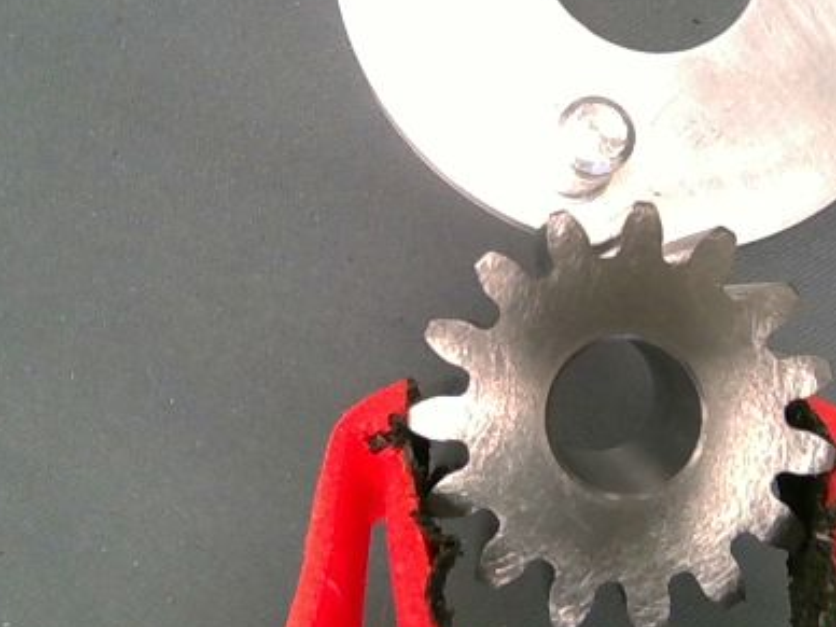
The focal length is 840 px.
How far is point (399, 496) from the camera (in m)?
0.077
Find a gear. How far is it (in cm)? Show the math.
Position in the image: (658, 528)
Endpoints: (545, 233), (698, 582)
Apparent span = √((698 − 545)² + (582 − 233)²) = 381 px
Physical span ≈ 3.6 cm
Depth = focal length × physical span ÷ apparent span = 840 × 3.6 ÷ 381 = 7.9 cm
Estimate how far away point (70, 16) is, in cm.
16.7
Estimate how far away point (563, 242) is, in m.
0.083
